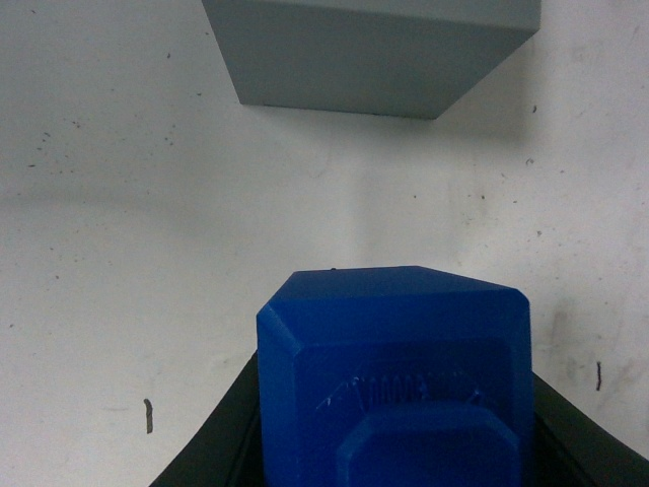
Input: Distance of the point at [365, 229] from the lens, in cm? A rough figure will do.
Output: 19
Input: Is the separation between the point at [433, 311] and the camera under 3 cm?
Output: no
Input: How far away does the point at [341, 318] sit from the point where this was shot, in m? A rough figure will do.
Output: 0.06
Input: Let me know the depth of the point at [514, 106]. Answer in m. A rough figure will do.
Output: 0.19
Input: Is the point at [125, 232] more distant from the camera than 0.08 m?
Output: yes
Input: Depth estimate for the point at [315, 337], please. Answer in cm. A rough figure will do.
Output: 6
